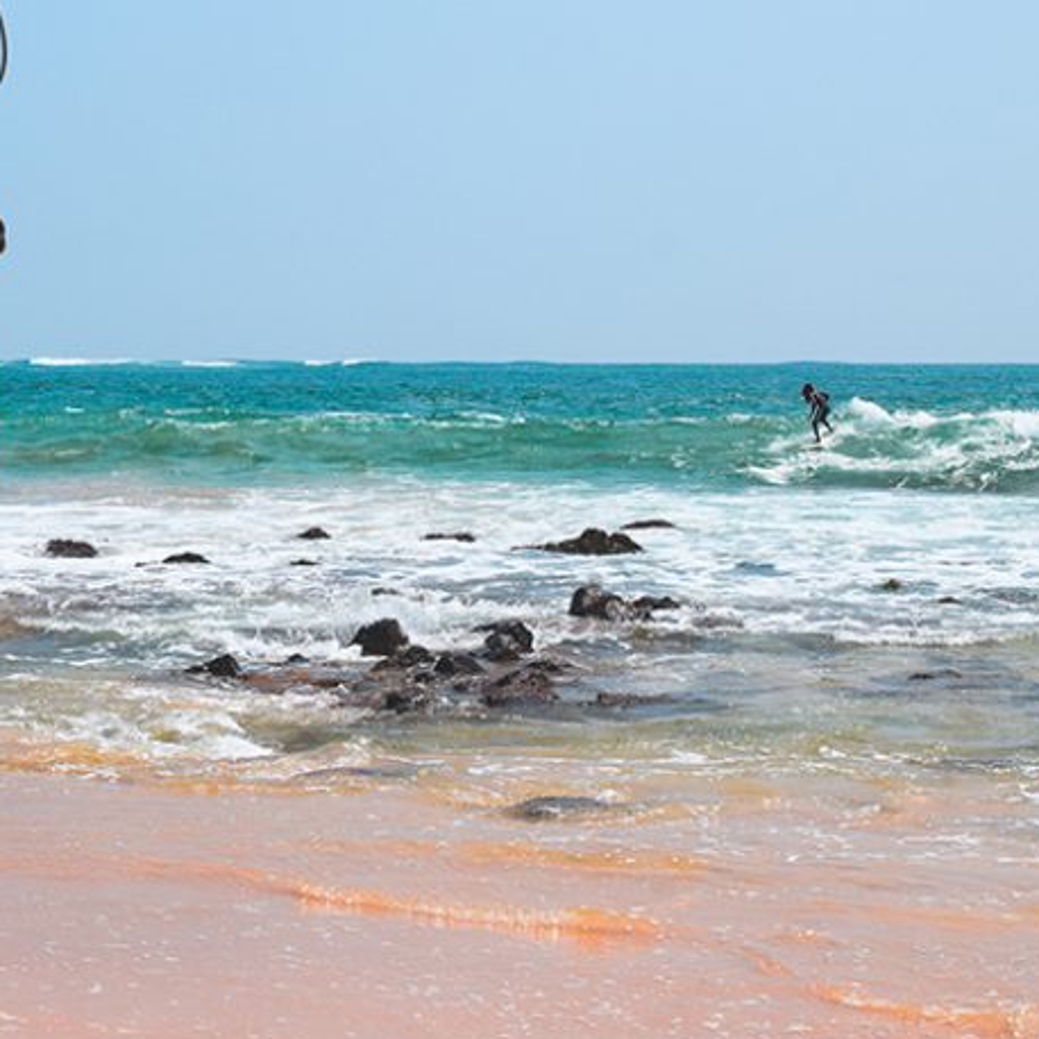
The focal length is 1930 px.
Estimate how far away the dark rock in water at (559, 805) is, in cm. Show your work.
Edges: (504, 808), (612, 808)
Real size ≈ 33.3 cm
Apparent size = 612 − 504 = 108 px
Depth = focal length × real size / apparent size = 1930 × 33.3 / 108 = 595.1 cm
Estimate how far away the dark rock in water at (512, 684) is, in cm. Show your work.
Edges: (477, 689), (556, 682)
Real size ≈ 34.5 cm
Apparent size = √((556 − 477)² + (689 − 682)²) = 79 px
Depth = focal length × real size / apparent size = 1930 × 34.5 / 79 = 842.8 cm
